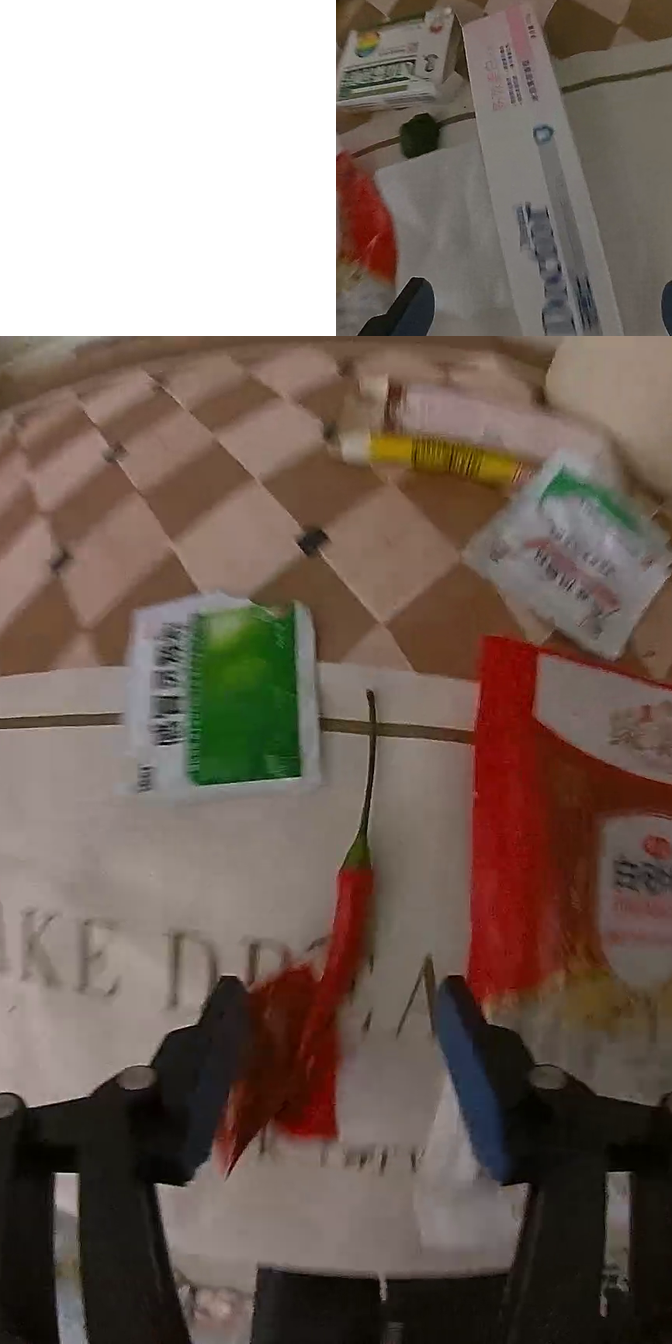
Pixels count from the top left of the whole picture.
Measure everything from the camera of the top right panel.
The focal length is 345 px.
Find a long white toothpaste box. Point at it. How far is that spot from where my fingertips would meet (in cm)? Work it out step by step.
Where the fingertips would meet: at (549, 283), depth ≈ 12.9 cm
Long white toothpaste box: at (543, 197), depth ≈ 16.6 cm
Forward = object depth - fingertip depth = 16.6 - 12.9 = 3.7 cm
Right of the fingertips ≈ -0.2 cm
Down from the fingertips ≈ -3.2 cm
Distance = √(forward² + right² + down²) = √(3.7² + (-0.2)² + (-3.2)²) = 4.9 cm
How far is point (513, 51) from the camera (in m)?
0.18
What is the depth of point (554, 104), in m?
0.17
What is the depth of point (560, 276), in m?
0.16
